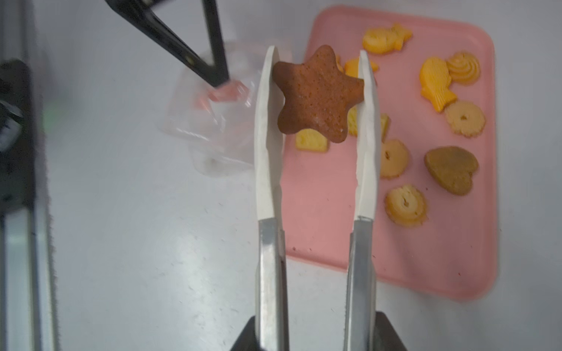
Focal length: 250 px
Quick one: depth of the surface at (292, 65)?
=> 13 cm.
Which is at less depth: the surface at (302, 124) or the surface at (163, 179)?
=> The surface at (302, 124).
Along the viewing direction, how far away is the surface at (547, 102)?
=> 28 cm.
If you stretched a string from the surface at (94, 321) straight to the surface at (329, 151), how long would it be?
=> 27 cm.
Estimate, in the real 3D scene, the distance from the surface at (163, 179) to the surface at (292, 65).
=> 21 cm.
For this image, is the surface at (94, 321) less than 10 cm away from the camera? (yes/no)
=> No.
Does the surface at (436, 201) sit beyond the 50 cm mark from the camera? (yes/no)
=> No.
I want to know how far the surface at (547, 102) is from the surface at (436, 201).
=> 20 cm.
